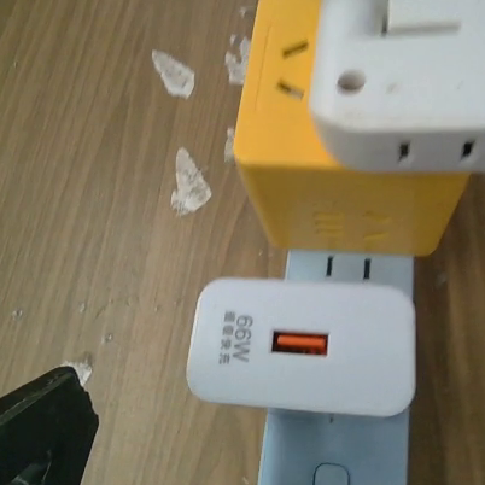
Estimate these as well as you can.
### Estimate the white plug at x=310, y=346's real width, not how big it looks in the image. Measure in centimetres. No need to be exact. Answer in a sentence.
The physical width of the white plug at x=310, y=346 comes out to 3 cm.

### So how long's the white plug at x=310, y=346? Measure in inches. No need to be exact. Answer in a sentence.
The real-world length of the white plug at x=310, y=346 comes to approximately 2 in.

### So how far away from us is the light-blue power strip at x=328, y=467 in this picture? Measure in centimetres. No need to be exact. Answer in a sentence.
The range from the camera to the light-blue power strip at x=328, y=467 is 13 cm.

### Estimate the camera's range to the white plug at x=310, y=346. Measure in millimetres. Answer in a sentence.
The distance between the lens and the white plug at x=310, y=346 is 104 mm.

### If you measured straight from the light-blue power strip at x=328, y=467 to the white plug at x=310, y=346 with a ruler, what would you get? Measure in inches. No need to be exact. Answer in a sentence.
The straight-line distance between the light-blue power strip at x=328, y=467 and the white plug at x=310, y=346 is 2 in.

